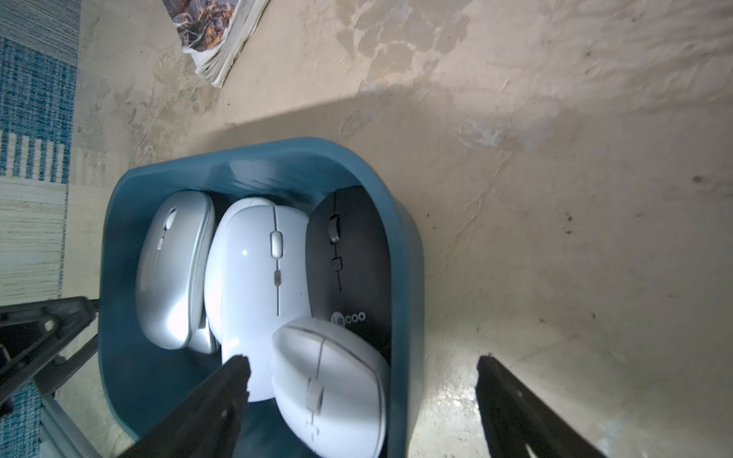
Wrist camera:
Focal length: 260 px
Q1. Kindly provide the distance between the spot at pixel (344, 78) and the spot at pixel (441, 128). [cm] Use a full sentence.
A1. The estimated distance from the spot at pixel (441, 128) to the spot at pixel (344, 78) is 7.9 centimeters.

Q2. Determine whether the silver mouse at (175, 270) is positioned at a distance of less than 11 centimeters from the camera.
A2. No

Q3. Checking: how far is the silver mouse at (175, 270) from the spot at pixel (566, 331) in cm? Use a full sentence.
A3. The spot at pixel (566, 331) lies at a distance from the silver mouse at (175, 270) of about 22.0 centimeters.

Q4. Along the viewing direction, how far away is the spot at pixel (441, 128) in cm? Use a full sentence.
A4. The estimated depth of the spot at pixel (441, 128) from the camera is 14.4 centimeters.

